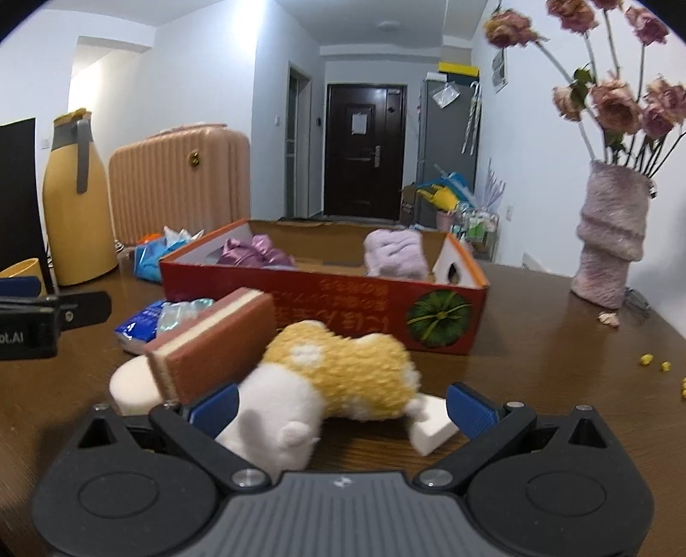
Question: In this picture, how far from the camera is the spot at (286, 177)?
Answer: Looking through the camera, the spot at (286, 177) is about 3444 mm away.

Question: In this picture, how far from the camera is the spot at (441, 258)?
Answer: Looking through the camera, the spot at (441, 258) is about 462 mm away.

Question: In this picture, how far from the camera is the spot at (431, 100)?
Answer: Looking through the camera, the spot at (431, 100) is about 2405 mm away.

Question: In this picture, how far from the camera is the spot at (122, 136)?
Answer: Looking through the camera, the spot at (122, 136) is about 2576 mm away.

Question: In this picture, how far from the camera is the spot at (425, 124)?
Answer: Looking through the camera, the spot at (425, 124) is about 2533 mm away.

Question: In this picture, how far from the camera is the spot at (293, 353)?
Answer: Looking through the camera, the spot at (293, 353) is about 194 mm away.

